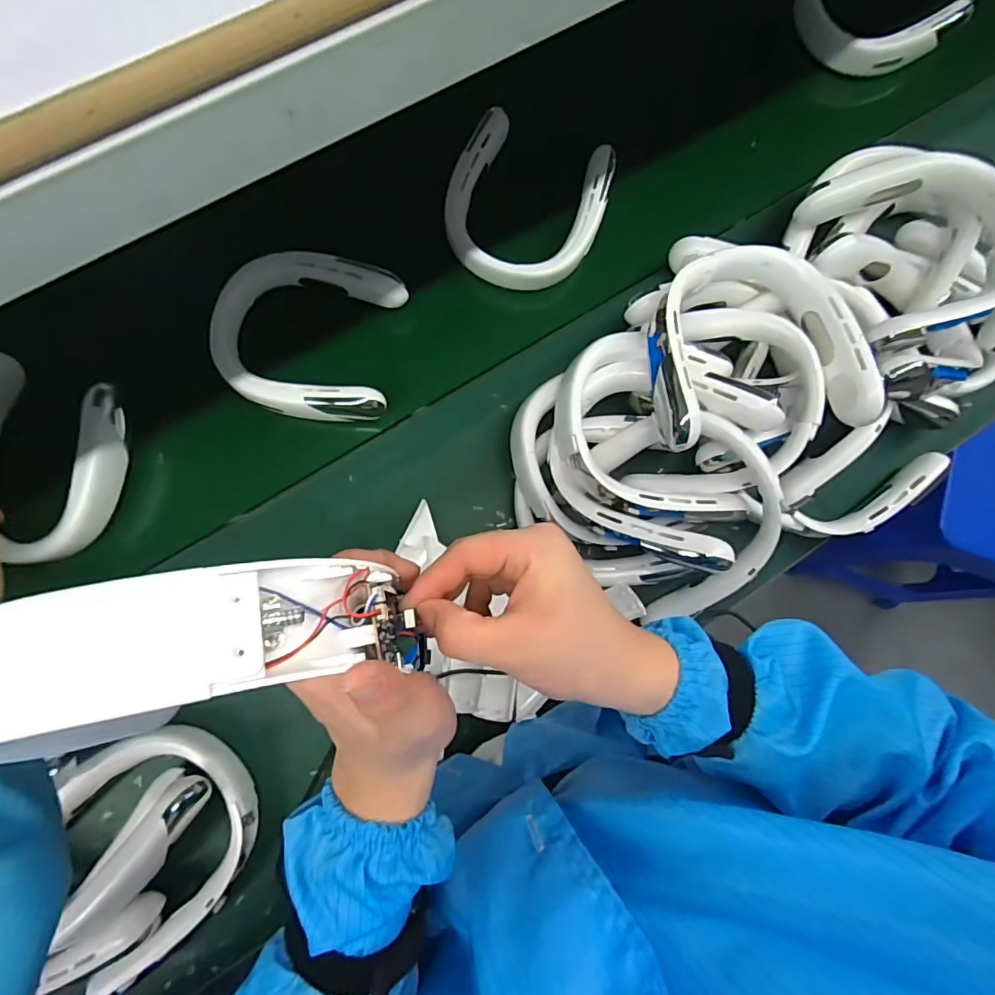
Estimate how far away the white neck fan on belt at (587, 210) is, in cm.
64.6
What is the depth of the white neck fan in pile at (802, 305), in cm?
50.9
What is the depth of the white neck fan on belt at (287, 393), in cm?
60.7
